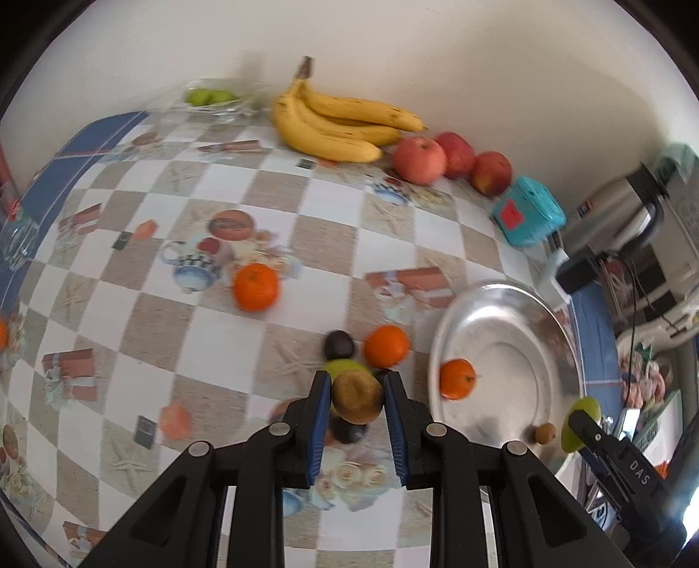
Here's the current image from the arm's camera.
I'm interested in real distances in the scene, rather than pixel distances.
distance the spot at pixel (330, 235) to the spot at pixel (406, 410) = 8.4 in.
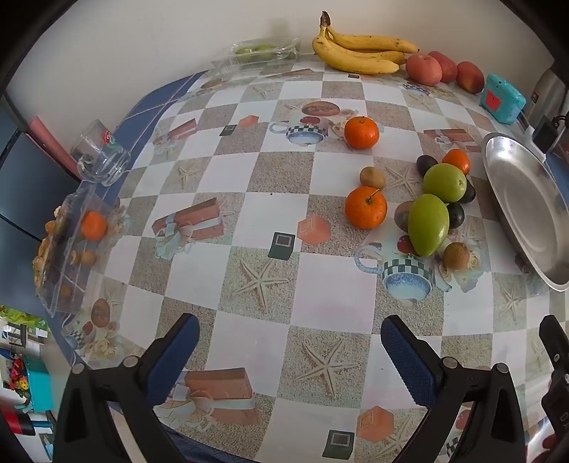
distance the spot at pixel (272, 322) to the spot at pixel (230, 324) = 1.5 in.
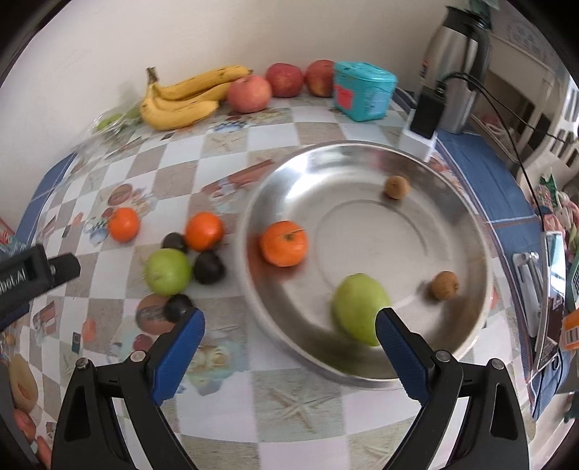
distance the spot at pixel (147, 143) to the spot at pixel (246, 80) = 7.9 in.
